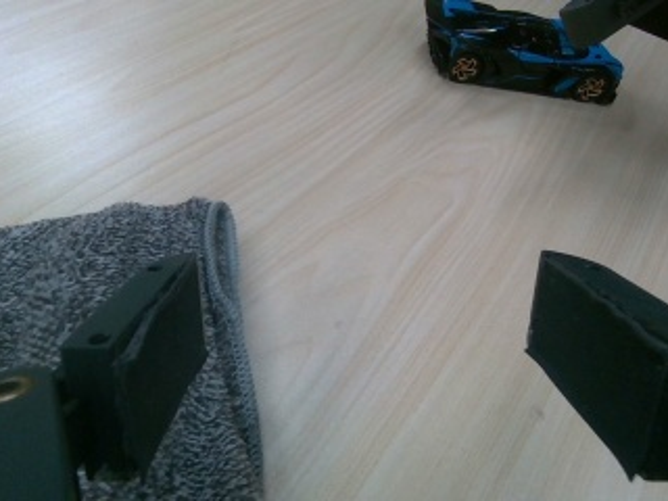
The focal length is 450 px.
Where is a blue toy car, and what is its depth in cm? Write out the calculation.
Position in the image: (522, 53)
Edge pixels: (429, 36), (621, 65)
Span in the image = sqrt((621 - 429)^2 + (65 - 36)^2) = 194 px
Actual span ≈ 13.1 cm
Depth = focal length * actual span / span in the image = 450 * 13.1 / 194 = 30.4 cm
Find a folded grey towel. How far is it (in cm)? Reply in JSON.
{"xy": [88, 272], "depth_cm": 14.9}
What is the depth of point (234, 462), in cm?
13.0
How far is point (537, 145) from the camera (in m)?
0.284
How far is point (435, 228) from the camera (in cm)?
23.1
